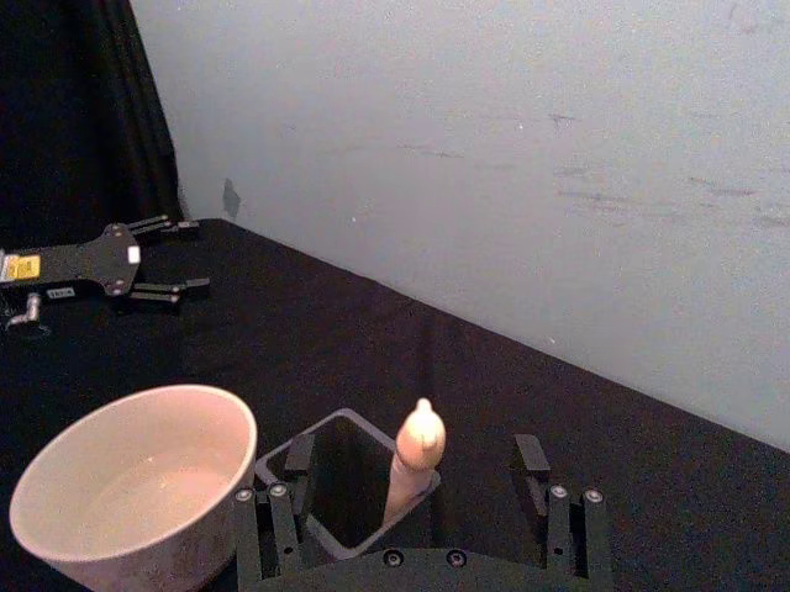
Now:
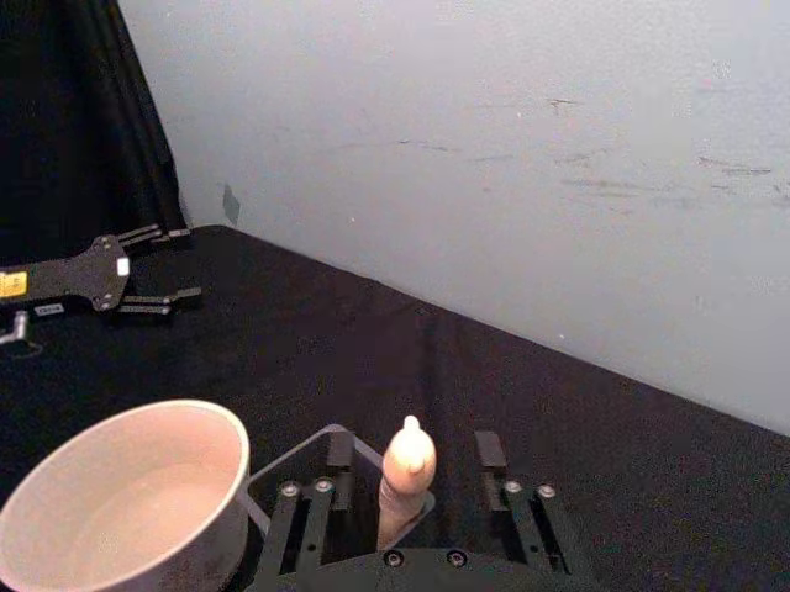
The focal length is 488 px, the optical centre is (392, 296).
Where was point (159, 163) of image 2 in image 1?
[160, 155]
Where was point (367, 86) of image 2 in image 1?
[375, 92]
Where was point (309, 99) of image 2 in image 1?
[317, 100]
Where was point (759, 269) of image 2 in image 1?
[740, 283]
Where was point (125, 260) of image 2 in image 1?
[136, 249]
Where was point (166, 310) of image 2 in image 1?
[174, 298]
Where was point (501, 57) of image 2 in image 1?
[508, 72]
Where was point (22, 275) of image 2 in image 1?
[35, 258]
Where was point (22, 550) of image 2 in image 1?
[42, 520]
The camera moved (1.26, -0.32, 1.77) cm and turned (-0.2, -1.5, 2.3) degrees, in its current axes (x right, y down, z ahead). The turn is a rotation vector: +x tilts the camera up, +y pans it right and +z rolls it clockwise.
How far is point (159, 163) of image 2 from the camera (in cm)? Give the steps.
Match in image 1: (160, 155)
Lens distortion: small
Corrected for the turn = (160, 155) rotated by (0.2, 1.5, -2.3) degrees = (170, 164)
Shift in x = 170 − 159 = 11 px
Pixels from centre = 170 − 392 = -222 px
Depth = (focal length × move right − pixels from centre × move ahead) / shift = (488 × 1.26 − (-222) × 1.77) / 11 = (614.88 − (-392.94)) / 11 = 1007.82 / 11 = 91.6 cm
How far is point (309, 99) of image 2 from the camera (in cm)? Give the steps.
Match in image 1: (317, 100)
Lens distortion: small
Corrected for the turn = (317, 100) rotated by (0.2, 1.5, -2.3) degrees = (322, 102)
Shift in x = 322 − 309 = 13 px
Pixels from centre = 322 − 392 = -70 px
Depth = (focal length × move right − pixels from centre × move ahead) / shift = (488 × 1.26 − (-70) × 1.77) / 13 = (614.88 − (-123.9)) / 13 = 738.78 / 13 = 56.8 cm
